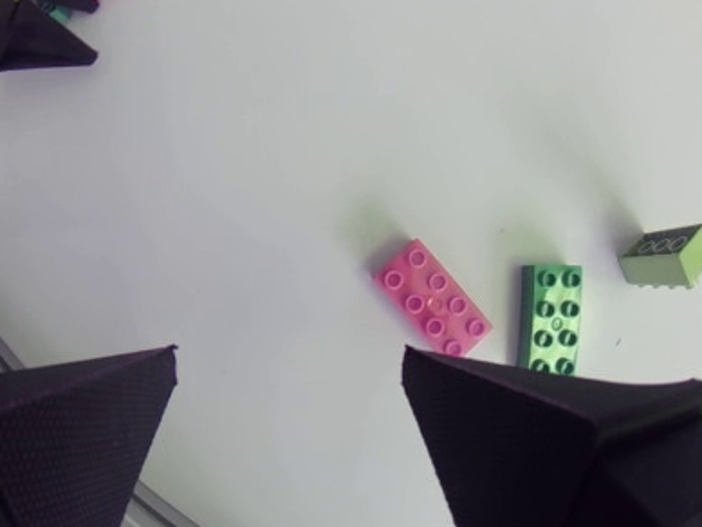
- Find the distance between the surface at 632,212 and the surface at 199,372. In mm, please.
= 292
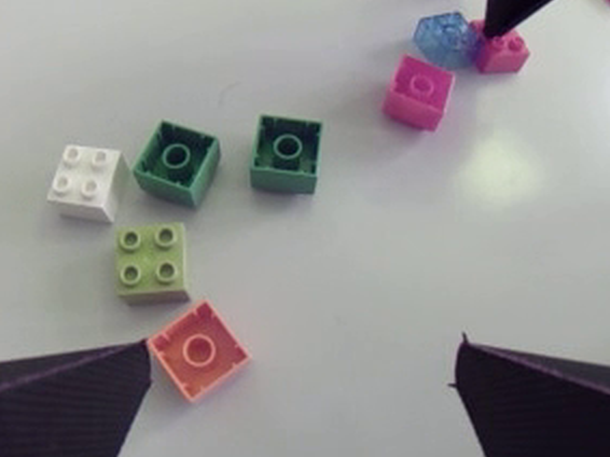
- Find the distance between the surface at 274,154 and the surface at 585,82. In mm, please.
= 233
